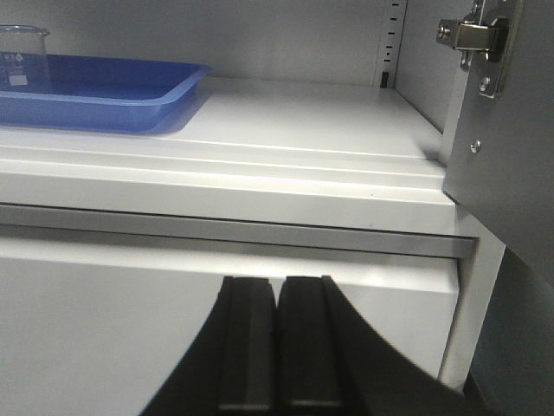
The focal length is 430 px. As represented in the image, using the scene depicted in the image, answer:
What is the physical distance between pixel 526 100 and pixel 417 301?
164 mm

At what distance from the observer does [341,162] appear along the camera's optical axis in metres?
0.351

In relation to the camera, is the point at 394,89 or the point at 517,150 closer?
the point at 517,150

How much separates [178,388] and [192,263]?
0.835 feet

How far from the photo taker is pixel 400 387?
68 millimetres

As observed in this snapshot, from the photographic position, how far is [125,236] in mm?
320

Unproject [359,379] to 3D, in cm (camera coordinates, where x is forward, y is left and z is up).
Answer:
(7.0, -1.4, -3.0)

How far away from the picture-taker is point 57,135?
0.364m

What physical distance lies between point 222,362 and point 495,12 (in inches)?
10.11

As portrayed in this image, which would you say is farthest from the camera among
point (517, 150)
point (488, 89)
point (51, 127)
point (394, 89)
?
point (394, 89)

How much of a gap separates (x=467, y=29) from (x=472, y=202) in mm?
105

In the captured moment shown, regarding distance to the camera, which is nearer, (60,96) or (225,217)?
(225,217)

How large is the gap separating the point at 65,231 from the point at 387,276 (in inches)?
9.58

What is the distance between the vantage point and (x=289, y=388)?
0.240 feet

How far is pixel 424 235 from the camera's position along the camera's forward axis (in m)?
0.308

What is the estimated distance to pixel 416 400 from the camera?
6.5 centimetres

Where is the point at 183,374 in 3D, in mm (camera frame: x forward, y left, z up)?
(75, 16, -31)

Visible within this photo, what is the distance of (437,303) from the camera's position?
0.322 m

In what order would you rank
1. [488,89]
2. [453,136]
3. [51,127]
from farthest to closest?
[51,127]
[453,136]
[488,89]

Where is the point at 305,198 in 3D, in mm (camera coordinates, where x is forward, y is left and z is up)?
(298, -21, -3)

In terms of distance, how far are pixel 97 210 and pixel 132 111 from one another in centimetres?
9.7

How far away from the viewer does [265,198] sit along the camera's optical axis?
29.8 centimetres
